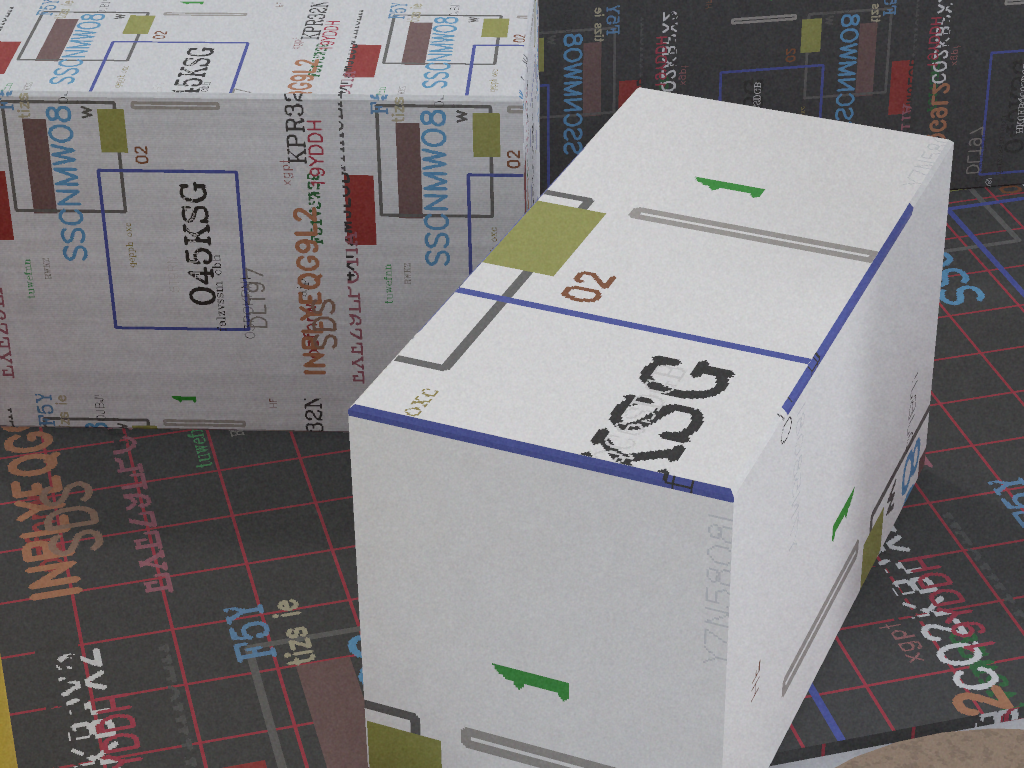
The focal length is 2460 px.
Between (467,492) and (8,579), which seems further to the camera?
(8,579)

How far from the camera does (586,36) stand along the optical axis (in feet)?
1.802

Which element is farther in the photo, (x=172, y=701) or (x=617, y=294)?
(x=172, y=701)

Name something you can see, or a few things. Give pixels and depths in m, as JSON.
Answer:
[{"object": "box", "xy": [650, 445], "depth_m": 0.361}]

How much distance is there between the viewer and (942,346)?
52.4 cm

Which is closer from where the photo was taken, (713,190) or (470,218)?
(713,190)

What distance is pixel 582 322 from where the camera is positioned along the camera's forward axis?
0.392 m

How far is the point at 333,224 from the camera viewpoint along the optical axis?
47.2 cm

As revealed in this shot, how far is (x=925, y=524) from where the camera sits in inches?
18.43

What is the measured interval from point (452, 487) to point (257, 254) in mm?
119

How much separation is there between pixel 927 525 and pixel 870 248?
0.077 m

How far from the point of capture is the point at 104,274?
480mm

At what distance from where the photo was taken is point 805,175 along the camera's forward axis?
434 millimetres

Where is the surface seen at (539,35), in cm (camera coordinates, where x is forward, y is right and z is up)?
(54.7, 0.6, 7.8)

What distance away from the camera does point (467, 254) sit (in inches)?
18.65

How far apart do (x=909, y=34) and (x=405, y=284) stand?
15.1 centimetres

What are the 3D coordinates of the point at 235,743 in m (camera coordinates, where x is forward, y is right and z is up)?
(0.416, -0.047, -0.061)

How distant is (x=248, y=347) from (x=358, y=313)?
24 mm
